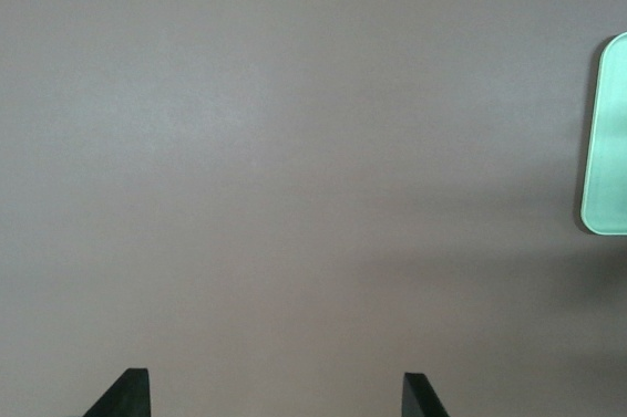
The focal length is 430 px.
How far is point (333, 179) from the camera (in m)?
0.60
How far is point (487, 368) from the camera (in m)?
0.65
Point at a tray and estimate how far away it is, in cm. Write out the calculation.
Location: (620, 129)
Endpoints: (617, 35), (617, 235)
Size in pixels = 235 - 35 = 200 px
True size ≈ 26.4 cm
Depth = focal length * true size / size in pixels = 430 * 26.4 / 200 = 56.8 cm
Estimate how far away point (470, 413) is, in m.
0.66
